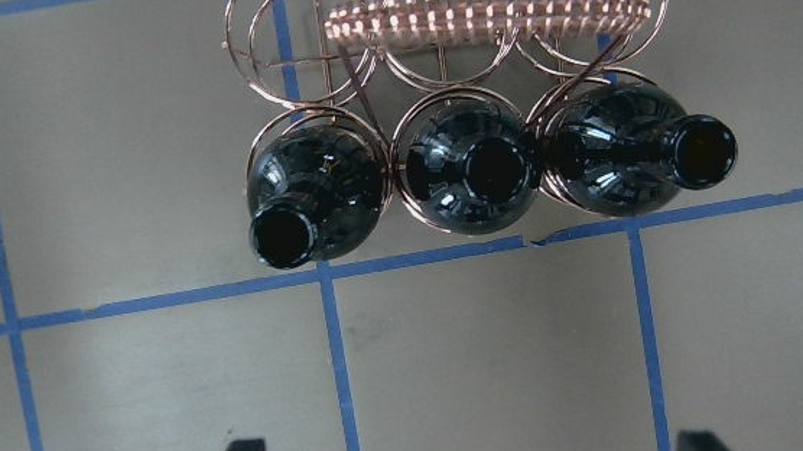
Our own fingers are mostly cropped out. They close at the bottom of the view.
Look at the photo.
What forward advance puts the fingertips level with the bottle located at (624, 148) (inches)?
6.6
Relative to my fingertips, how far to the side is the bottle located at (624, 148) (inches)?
right 3.4
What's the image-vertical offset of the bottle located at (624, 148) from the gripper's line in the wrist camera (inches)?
up 2.6
